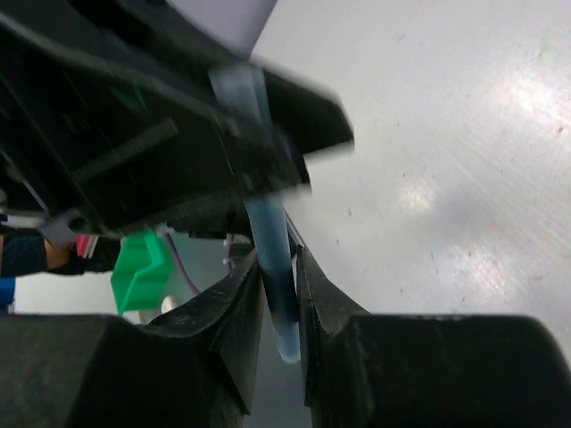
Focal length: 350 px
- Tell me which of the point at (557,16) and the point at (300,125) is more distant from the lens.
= point at (557,16)
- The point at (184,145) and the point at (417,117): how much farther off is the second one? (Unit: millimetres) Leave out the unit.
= 286
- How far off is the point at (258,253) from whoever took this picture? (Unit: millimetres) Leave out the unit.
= 118
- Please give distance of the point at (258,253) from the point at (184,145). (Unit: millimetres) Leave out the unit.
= 44
